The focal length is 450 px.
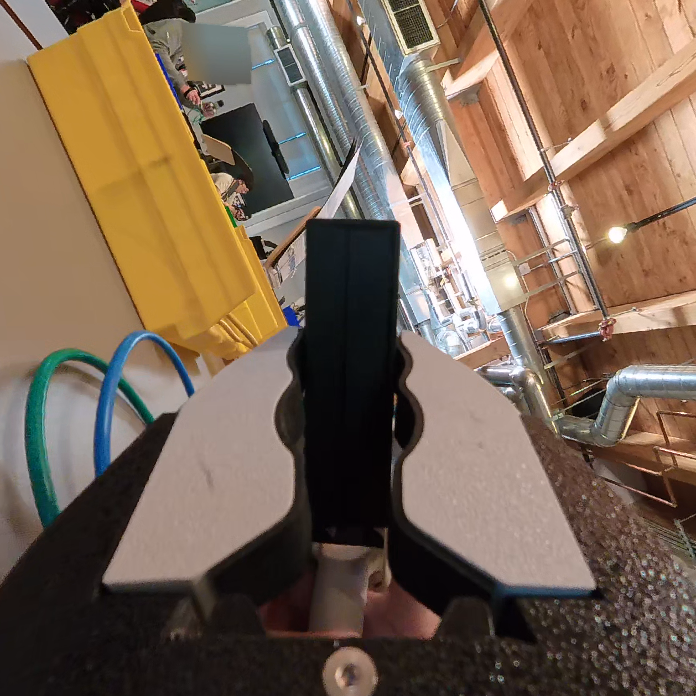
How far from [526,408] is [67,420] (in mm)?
3974

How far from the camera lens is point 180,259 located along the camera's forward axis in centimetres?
38.7

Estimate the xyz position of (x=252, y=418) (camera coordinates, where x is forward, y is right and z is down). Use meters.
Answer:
(0.091, -0.019, 0.015)

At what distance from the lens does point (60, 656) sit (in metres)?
0.052

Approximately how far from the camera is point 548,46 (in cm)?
342.8

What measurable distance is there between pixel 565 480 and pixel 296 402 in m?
0.058

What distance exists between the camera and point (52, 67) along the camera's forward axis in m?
0.402

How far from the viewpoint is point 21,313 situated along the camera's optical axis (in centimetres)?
21.1

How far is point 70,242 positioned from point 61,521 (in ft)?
0.985

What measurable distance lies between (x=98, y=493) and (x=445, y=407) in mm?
67

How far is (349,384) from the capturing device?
0.390ft

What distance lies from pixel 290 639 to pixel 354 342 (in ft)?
0.250

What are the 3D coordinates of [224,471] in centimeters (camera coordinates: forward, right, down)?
(7.8, -2.2, 2.2)

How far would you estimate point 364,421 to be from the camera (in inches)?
4.73

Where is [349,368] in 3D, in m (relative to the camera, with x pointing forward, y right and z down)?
(0.118, 0.000, 0.006)

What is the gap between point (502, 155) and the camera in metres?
4.466

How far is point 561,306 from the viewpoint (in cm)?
445.1

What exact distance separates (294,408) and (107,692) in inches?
2.35
